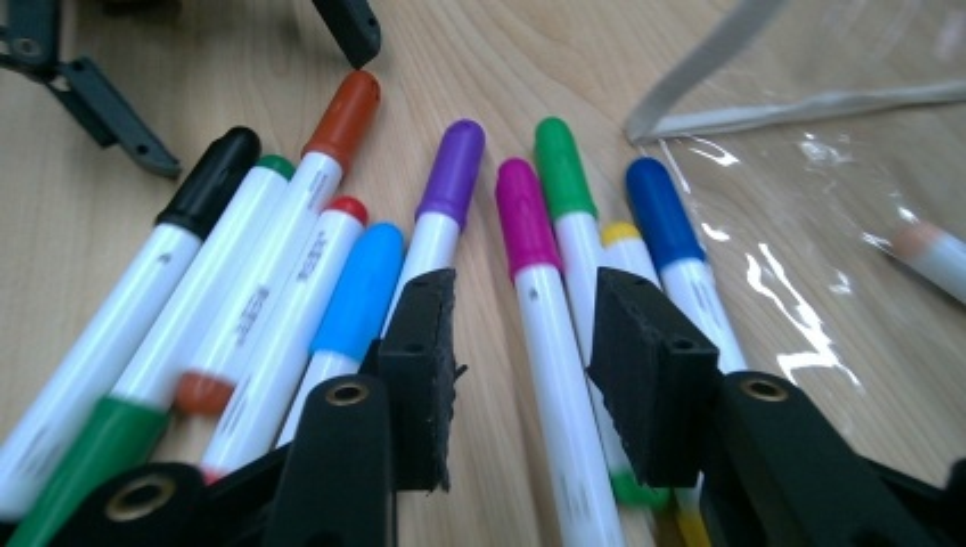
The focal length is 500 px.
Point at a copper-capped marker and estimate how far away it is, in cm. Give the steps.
Pixel: (336, 140)
Edges: (330, 110), (368, 129)
Apparent size = √((368 - 330)² + (129 - 110)²) = 42 px
Actual size ≈ 1.5 cm
Depth = focal length × actual size / apparent size = 500 × 1.5 / 42 = 17.9 cm
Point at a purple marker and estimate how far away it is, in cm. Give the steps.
Pixel: (440, 210)
Edges: (415, 223), (459, 236)
Apparent size = √((459 - 415)² + (236 - 223)²) = 46 px
Actual size ≈ 1.5 cm
Depth = focal length × actual size / apparent size = 500 × 1.5 / 46 = 16.3 cm
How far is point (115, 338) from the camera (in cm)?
13.3
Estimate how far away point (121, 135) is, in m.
0.156
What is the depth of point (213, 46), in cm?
21.2
